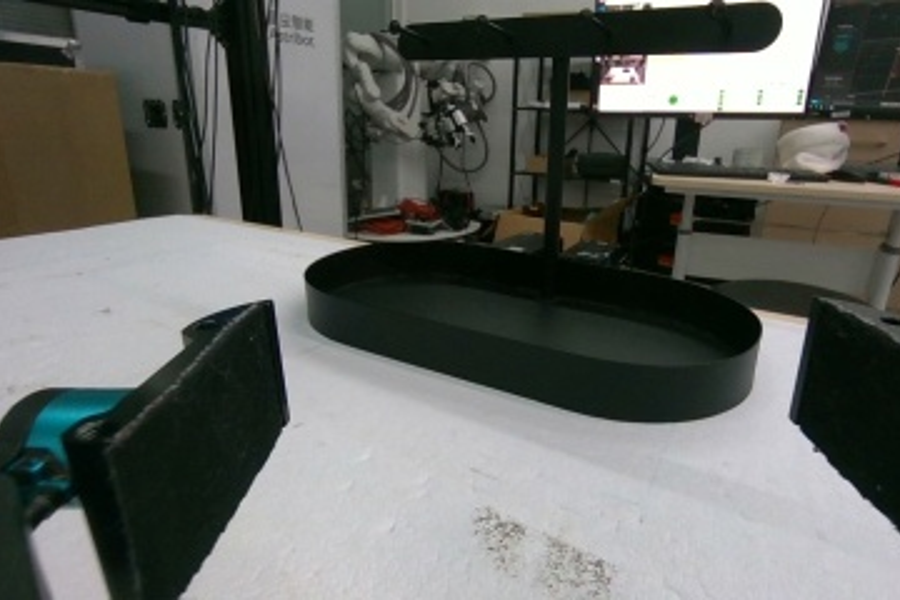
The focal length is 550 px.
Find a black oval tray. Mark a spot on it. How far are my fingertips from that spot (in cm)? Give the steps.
Where the fingertips would meet: at (522, 331), depth ≈ 11.2 cm
Black oval tray: at (621, 343), depth ≈ 34.1 cm
Ahead = object depth - fingertip depth = 34.1 - 11.2 = 22.9 cm
Right of the fingertips ≈ 8.0 cm
Down from the fingertips ≈ 2.1 cm
Total distance = sqrt(ahead^2 + right^2 + down^2) = sqrt(22.9^2 + 8.0^2 + 2.1^2) = 24.3 cm
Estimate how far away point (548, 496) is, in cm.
20.3
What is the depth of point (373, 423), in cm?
24.7
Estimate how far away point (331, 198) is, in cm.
265.9
